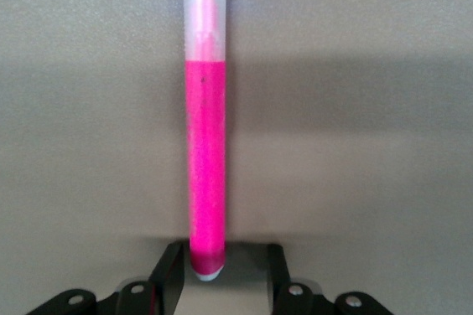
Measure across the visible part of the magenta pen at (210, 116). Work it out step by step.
Physical span ≈ 1.5 cm
Opposite edges: (186, 116), (225, 116)
Apparent span = 225 − 186 = 39 px
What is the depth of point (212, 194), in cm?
13.2
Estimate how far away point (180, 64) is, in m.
0.131
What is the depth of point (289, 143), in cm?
13.9
